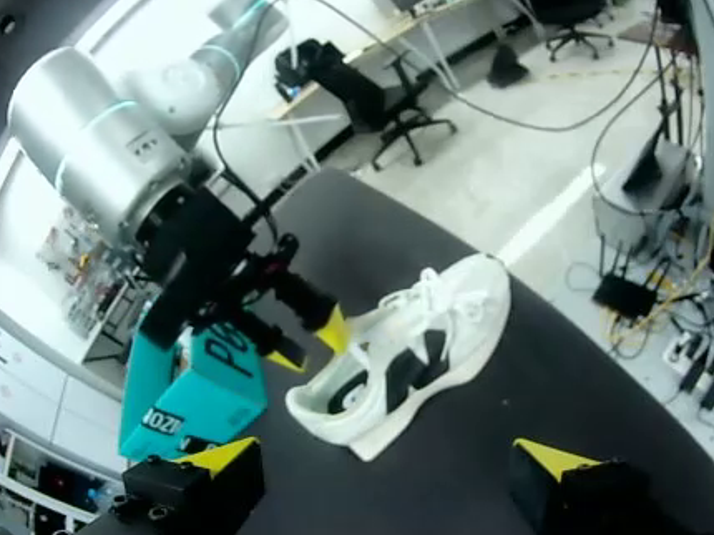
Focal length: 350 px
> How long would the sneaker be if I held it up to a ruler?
At full length, the sneaker measures close to 11.2 inches.
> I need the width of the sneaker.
The sneaker is roughly 4.7 inches across.
